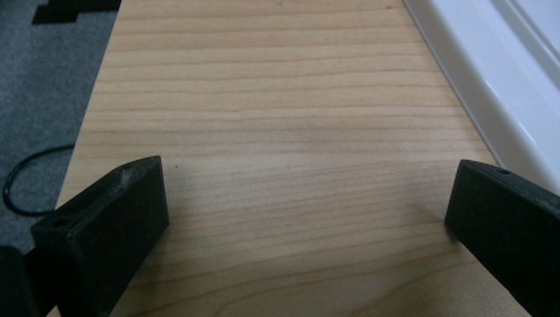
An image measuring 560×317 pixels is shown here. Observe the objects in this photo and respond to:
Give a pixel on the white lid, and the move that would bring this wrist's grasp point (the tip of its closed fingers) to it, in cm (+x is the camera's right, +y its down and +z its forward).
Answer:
(488,85), offset (7.0, -3.6, -0.4)

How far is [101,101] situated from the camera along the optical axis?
121 millimetres

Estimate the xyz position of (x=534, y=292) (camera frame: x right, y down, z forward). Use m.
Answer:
(0.055, 0.029, 0.061)

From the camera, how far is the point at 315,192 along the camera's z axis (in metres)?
0.103

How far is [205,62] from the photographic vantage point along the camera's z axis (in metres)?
0.129

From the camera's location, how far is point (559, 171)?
0.094m

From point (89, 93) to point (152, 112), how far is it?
2.972 feet

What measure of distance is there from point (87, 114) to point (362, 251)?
120 millimetres

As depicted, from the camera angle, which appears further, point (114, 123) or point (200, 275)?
point (114, 123)

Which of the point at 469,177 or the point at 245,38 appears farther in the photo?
the point at 245,38

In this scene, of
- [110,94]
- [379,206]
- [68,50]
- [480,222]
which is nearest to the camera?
[480,222]

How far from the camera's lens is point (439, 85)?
12.2cm

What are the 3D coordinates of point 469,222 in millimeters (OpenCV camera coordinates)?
(52, 17, 78)

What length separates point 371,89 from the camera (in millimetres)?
122

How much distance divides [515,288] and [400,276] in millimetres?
31

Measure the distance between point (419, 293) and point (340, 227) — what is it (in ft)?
0.101

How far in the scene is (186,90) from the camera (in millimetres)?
123

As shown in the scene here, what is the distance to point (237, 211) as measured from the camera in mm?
100
